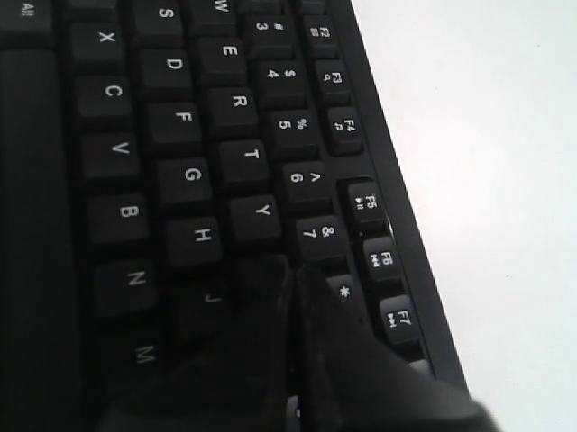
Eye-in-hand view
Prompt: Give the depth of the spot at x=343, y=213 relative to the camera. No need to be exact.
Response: about 0.14 metres

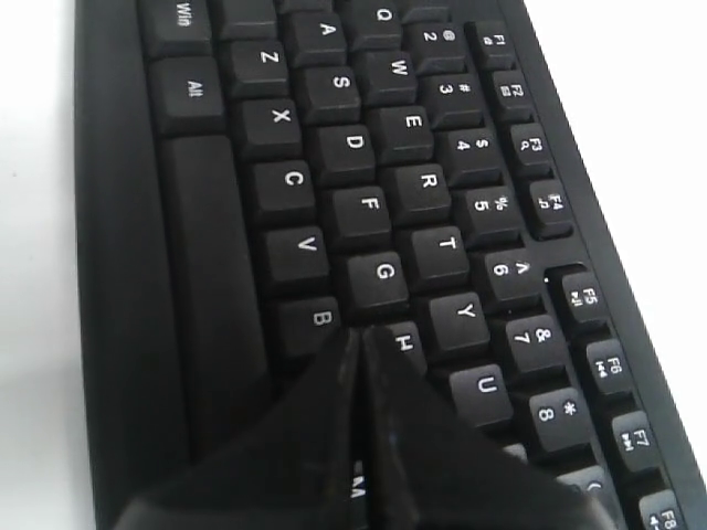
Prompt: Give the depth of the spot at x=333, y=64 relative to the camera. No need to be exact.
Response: about 0.16 metres

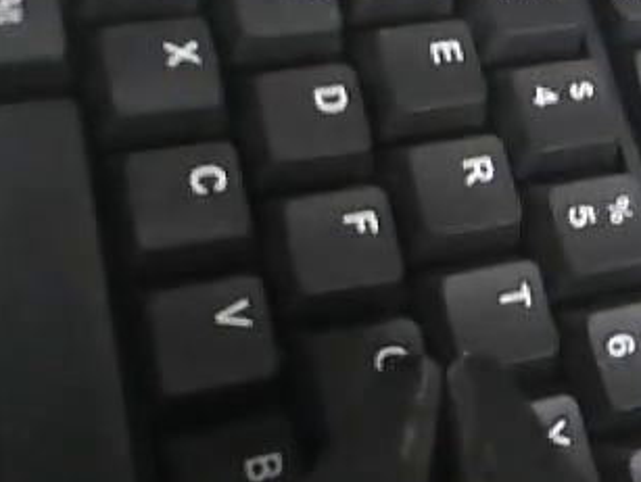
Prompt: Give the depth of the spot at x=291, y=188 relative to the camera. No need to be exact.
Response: about 0.14 metres

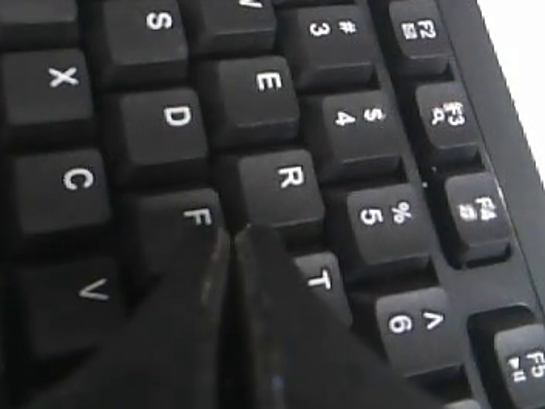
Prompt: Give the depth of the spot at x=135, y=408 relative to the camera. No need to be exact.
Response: about 0.07 metres

